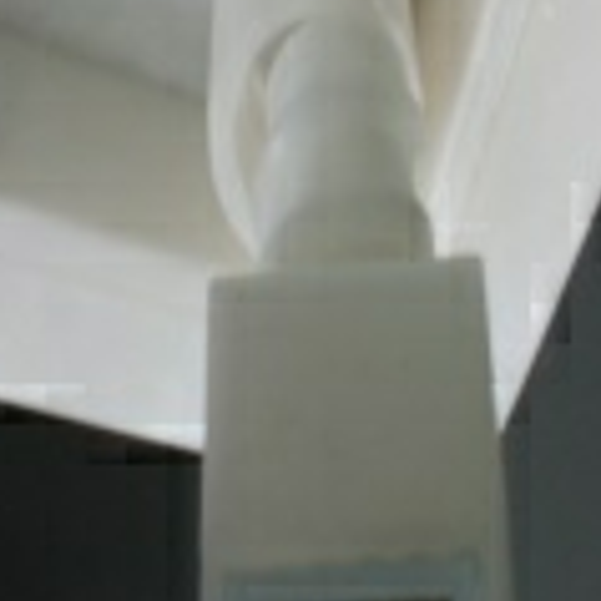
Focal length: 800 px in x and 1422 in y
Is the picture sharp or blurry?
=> The picture is blurry, with blocky compression marks.
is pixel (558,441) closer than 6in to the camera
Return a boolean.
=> false
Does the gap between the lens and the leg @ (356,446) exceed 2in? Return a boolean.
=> true
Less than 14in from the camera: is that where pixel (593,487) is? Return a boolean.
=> true
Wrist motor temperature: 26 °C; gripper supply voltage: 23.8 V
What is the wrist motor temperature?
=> 26 °C
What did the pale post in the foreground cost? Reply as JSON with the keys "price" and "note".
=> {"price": null, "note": "The price can't be told from the photo."}
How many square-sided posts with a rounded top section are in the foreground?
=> Just one
